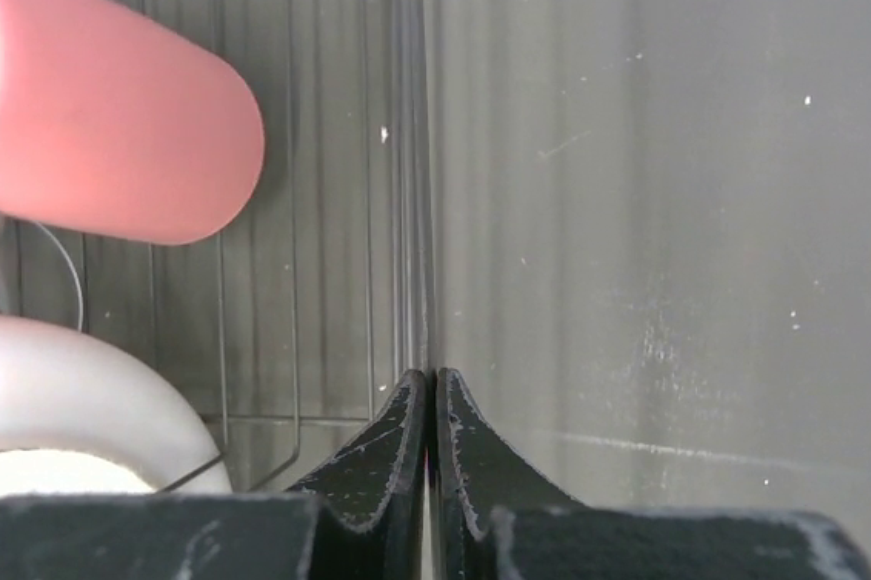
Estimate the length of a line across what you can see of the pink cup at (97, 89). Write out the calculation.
Physical size ≈ 6.6 cm
Edges: (57, 225), (123, 6)
Size in pixels = √((123 - 57)² + (225 - 6)²) = 229 px
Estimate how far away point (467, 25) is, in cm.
24.7
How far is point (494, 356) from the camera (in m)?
0.253
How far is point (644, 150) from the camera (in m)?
0.242
